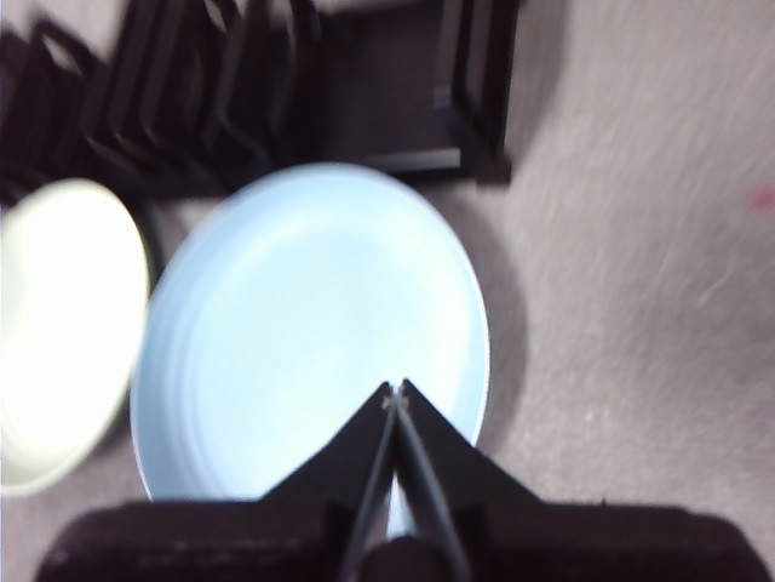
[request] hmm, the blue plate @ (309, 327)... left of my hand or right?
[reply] left
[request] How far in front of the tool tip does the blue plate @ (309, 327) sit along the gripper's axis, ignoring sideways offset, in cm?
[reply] 15.2 cm
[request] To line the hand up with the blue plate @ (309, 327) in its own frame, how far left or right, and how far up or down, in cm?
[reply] left: 4.7 cm, down: 5.3 cm
